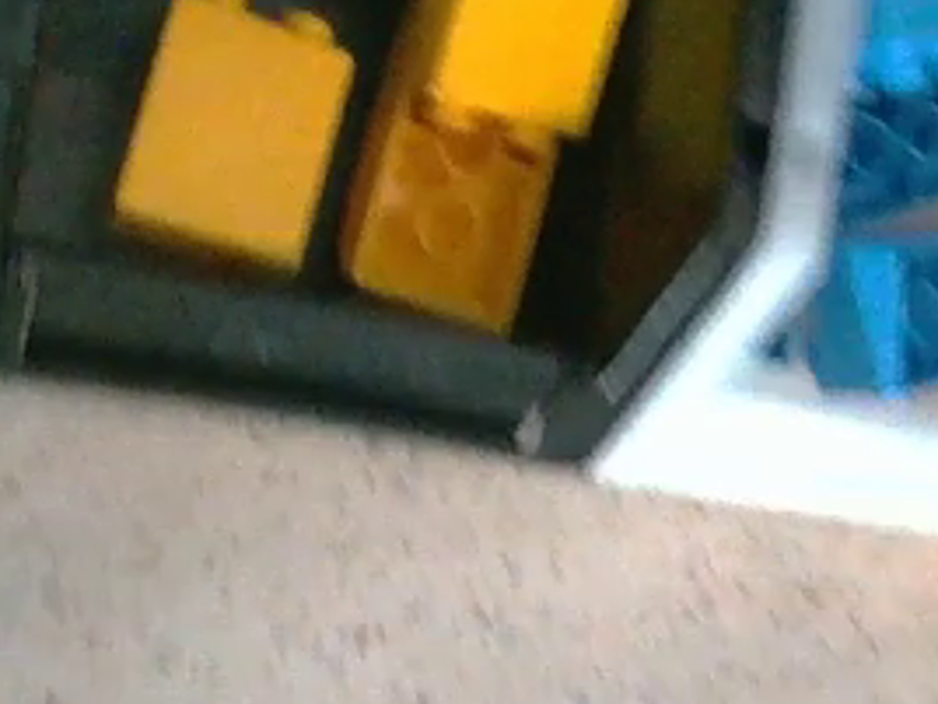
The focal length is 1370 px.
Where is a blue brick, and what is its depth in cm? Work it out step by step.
Pixel: (911, 309)
Endpoints: (917, 236), (917, 387)
Size in the image = 387 − 236 = 151 px
Physical size ≈ 3.1 cm
Distance = focal length × physical size / size in the image = 1370 × 3.1 / 151 = 28.1 cm
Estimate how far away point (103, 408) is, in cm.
25.3
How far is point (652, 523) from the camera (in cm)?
30.1
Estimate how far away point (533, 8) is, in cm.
23.8
